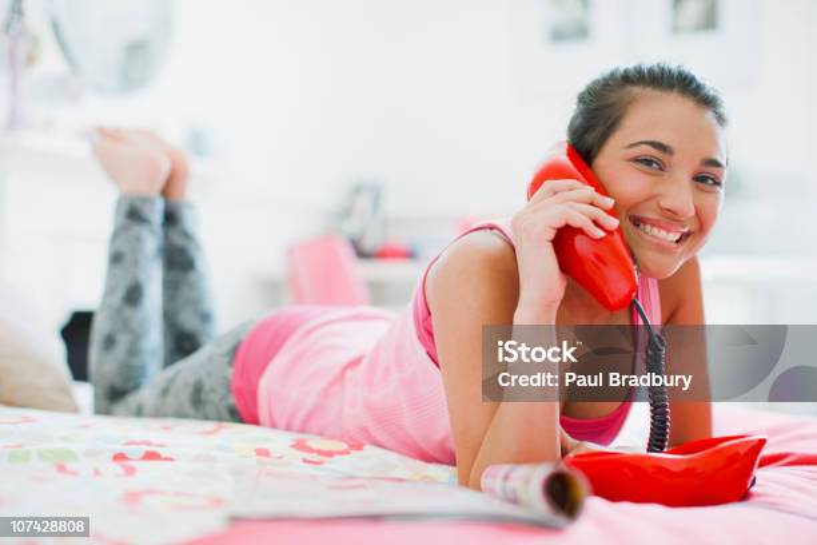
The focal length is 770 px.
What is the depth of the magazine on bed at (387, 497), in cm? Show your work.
Opposite edges: (234, 495), (586, 495)
Real size ≈ 30.4 cm
Size in pixels = 586 − 234 = 352 px
Distance from the camera = focal length × real size ÷ size in pixels = 770 × 30.4 ÷ 352 = 66.5 cm
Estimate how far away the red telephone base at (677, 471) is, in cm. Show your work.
Opposite edges: (564, 462), (766, 440)
Real size ≈ 21.5 cm
Size in pixels = √((766 − 564)² + (462 − 440)²) = 203 px
Distance from the camera = focal length × real size ÷ size in pixels = 770 × 21.5 ÷ 203 = 81.6 cm
